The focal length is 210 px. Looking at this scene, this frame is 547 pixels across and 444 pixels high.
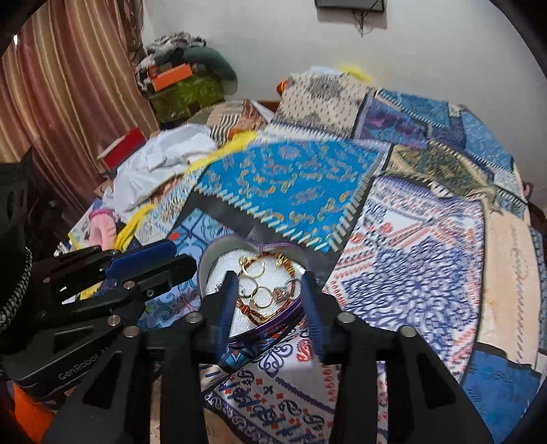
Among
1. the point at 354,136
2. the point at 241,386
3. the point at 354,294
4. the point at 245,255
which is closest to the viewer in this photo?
the point at 241,386

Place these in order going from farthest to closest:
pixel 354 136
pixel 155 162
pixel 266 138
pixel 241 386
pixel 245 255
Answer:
pixel 155 162, pixel 266 138, pixel 354 136, pixel 245 255, pixel 241 386

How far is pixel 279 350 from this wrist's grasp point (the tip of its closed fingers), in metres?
0.05

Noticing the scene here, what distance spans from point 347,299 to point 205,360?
0.14 meters

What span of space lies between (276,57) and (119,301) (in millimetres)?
1585

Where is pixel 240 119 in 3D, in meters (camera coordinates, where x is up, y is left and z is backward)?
(0.487, 0.120, -0.874)

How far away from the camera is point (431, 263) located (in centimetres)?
13.9

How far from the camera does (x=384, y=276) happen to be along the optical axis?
16.6cm

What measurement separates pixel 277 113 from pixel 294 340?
553 millimetres

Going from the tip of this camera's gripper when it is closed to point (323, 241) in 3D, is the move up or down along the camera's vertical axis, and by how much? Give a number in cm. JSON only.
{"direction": "up", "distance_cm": 2.0}

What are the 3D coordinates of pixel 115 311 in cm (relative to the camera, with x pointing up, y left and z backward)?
(-4.1, 7.3, -7.7)

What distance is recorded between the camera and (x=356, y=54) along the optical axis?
0.87m

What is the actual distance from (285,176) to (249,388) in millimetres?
251

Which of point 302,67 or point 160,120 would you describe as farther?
point 160,120

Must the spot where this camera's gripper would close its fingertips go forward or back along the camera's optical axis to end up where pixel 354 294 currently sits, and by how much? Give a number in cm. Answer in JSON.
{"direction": "forward", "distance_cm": 3.8}

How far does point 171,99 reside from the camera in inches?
47.40

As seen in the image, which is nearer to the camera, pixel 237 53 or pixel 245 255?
pixel 245 255

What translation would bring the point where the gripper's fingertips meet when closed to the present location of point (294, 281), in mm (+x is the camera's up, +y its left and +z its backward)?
(-11, -23, -47)

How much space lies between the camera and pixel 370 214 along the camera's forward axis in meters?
0.22

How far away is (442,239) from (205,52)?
64.13 inches

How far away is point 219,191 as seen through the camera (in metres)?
0.27

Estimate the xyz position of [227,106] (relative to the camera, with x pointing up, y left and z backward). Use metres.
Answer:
(0.600, 0.197, -0.930)

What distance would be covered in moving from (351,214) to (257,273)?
0.12 m

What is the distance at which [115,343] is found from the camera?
0.05 meters

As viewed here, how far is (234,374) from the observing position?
0.12 metres

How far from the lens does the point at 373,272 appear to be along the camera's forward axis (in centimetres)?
17.9

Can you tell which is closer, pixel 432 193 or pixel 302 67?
pixel 432 193
